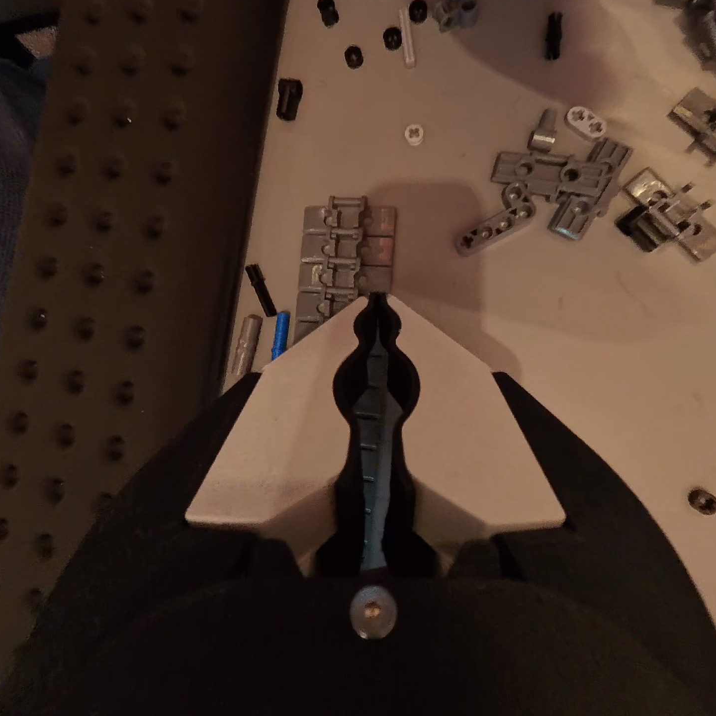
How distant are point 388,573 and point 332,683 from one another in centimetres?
12.4

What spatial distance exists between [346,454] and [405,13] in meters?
0.18

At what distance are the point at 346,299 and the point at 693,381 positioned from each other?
0.427 ft

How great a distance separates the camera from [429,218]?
6.17 inches

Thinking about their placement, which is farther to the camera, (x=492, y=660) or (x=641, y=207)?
(x=641, y=207)

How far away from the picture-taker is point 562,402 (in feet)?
0.48

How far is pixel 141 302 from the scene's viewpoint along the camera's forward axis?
0.16m

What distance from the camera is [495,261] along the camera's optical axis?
0.496 feet

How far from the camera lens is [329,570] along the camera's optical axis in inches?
6.40

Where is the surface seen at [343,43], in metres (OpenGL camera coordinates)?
(-0.006, 0.135, -0.164)

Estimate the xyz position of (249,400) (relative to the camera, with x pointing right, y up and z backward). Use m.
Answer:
(-0.023, -0.009, -0.089)

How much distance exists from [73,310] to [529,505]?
17.9 cm

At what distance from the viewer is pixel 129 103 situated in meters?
0.16

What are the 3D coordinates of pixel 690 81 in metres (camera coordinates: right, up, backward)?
(0.123, 0.103, -0.136)

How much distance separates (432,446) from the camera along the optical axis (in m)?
0.08

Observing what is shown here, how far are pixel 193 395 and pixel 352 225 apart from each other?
0.09 meters

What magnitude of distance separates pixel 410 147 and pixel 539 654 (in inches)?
6.45

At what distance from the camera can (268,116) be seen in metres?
0.17

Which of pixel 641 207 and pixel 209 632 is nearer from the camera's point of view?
pixel 209 632

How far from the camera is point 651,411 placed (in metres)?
0.14
